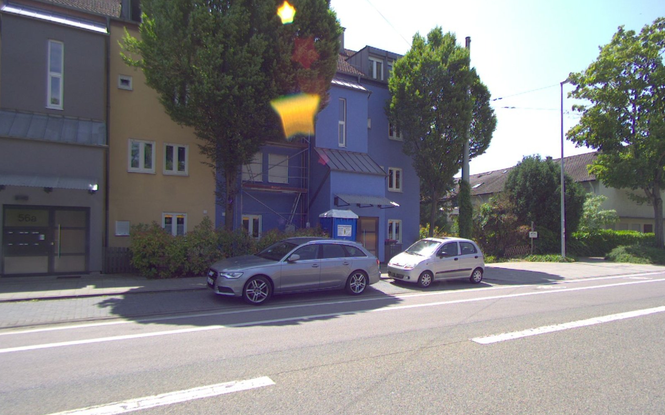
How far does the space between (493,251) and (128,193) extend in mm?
23256

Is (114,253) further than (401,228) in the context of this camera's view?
No

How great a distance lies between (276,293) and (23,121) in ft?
31.8

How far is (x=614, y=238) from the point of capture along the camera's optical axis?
30.7 m

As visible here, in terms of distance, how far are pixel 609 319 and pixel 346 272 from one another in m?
6.10

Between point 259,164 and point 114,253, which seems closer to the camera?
point 114,253

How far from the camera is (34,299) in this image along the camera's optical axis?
9190mm

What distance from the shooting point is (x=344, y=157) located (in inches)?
743

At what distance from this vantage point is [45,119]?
13.5m

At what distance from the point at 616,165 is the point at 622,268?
9939 millimetres

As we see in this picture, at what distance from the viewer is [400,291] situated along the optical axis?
1163 centimetres

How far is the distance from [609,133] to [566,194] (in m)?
5.34

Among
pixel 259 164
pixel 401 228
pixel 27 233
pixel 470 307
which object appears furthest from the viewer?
pixel 401 228

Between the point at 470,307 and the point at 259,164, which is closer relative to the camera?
the point at 470,307

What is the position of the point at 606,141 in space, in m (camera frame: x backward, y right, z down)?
(-27.85, 18.54, -4.30)

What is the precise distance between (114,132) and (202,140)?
325 cm

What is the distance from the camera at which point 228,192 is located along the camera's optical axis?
15.4 meters

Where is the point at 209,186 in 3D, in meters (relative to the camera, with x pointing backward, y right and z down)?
(-17.41, -5.19, -0.83)

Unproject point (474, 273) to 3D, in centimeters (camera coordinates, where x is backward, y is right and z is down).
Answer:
(-1400, 490, 219)

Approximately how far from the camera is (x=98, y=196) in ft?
43.2

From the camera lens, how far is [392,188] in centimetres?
2224

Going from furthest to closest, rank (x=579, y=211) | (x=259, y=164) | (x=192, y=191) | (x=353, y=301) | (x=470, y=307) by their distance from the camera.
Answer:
(x=579, y=211), (x=259, y=164), (x=192, y=191), (x=353, y=301), (x=470, y=307)

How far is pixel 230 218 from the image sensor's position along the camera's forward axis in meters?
17.7
